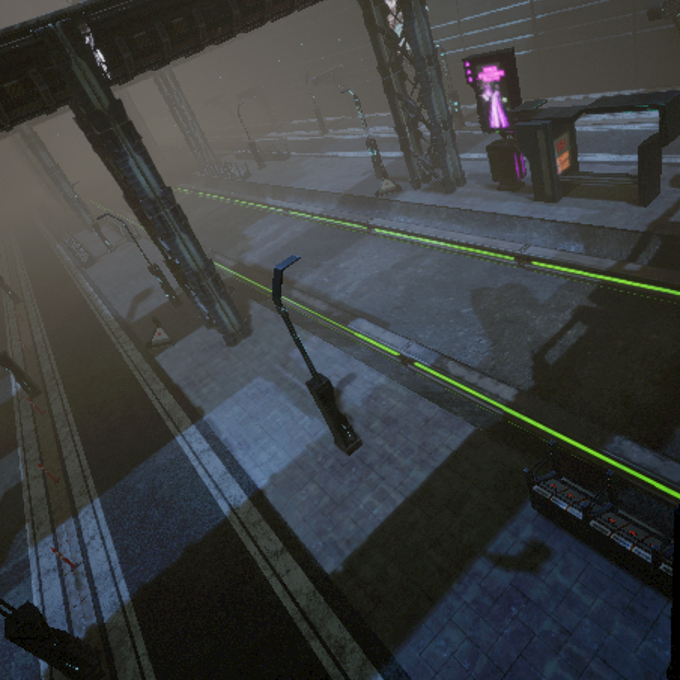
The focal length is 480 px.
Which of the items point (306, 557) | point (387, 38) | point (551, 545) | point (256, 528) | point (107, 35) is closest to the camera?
point (551, 545)

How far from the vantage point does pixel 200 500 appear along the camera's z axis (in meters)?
14.0

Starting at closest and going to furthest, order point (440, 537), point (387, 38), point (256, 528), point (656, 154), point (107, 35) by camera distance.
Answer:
point (440, 537), point (256, 528), point (107, 35), point (656, 154), point (387, 38)

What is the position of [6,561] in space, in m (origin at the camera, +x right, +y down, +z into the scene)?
(-9.87, 6.52, 14.93)

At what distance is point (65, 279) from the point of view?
37.2 m

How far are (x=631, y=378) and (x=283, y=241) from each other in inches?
871

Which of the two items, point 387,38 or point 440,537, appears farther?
point 387,38

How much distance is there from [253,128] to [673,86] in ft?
168

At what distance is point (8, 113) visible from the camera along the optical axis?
13.5 meters

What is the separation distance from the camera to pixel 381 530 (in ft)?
36.9

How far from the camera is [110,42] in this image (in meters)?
14.6

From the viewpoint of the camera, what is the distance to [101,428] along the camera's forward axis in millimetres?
18832

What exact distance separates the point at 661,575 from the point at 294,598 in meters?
7.05

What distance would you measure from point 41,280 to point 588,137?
40.4m

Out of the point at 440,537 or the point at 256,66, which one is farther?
the point at 256,66

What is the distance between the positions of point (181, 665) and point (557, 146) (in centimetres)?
2084

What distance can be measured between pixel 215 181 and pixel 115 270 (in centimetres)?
1756

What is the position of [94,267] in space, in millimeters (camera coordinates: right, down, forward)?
(-18817, -5718, 37072)

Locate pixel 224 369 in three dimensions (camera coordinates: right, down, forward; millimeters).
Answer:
(-4465, 1077, 18970)

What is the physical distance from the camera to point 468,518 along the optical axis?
10702 millimetres

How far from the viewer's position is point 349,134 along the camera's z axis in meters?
42.5

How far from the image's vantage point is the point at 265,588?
440 inches
